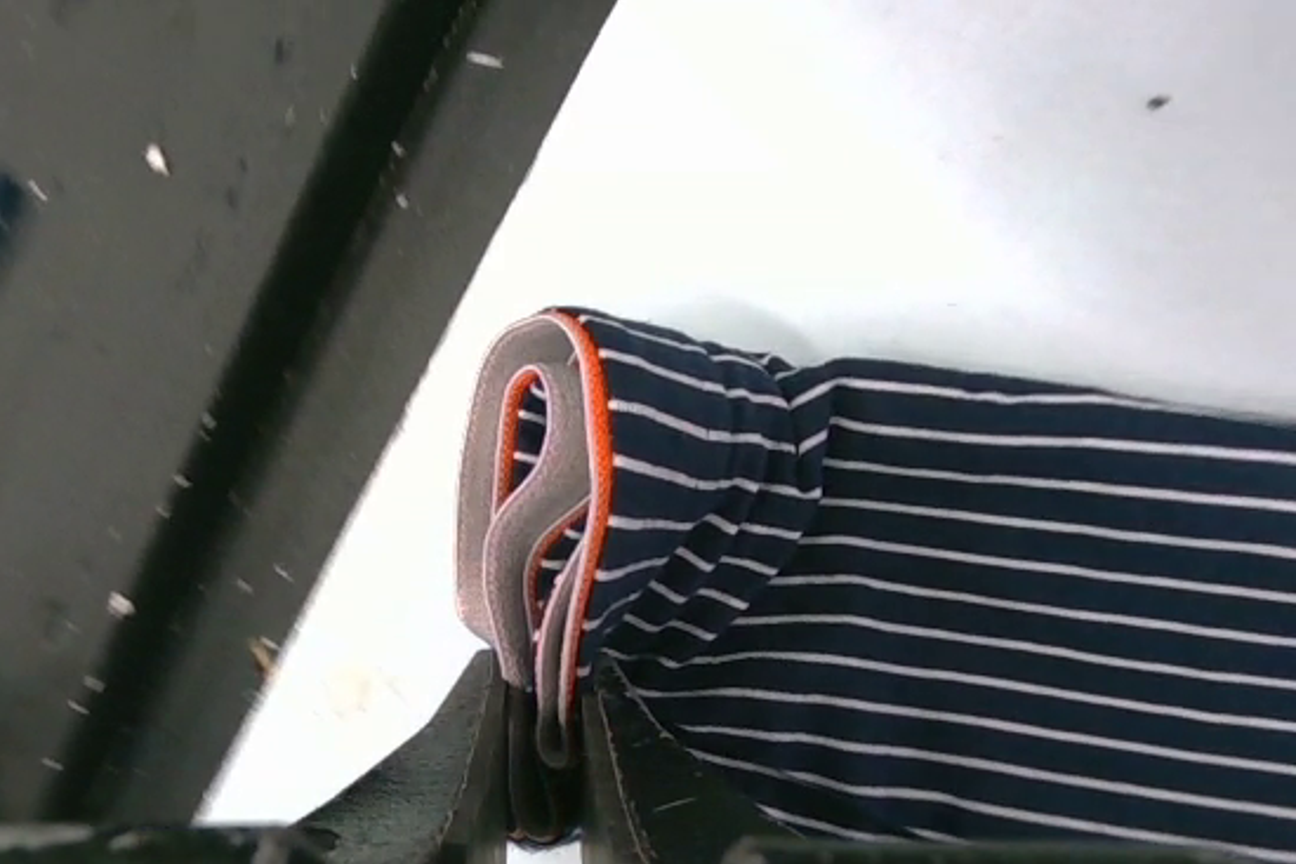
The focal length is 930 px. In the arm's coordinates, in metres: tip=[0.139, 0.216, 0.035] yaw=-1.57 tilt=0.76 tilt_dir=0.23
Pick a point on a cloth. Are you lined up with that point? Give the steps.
Cloth: at (931, 603)
Spot straight below the gripper: (545, 672)
Offset right in the image ≈ 0.060 m
Offset up in the image ≈ 0.011 m
Image right, in the arm's axes = (cos(yaw), sin(yaw)) = (cos(-1.57), sin(-1.57)) = (0.001, -1.000)
Image up, in the arm's axes = (-sin(yaw), cos(yaw)) = (1.000, 0.001)
Move = offset right × image right + offset up × image up = 0.060 × (0.001, -1.000) + 0.011 × (1.000, 0.001) = (0.011, -0.060) m
Target = tip + move = (0.139, 0.216) + (0.011, -0.060) = (0.150, 0.156) m
Distance to move = √(0.011² + (-0.060)²) = 0.061 m
Lined up (within 0.02 m)? 0.061 ≥ 0.02, so no
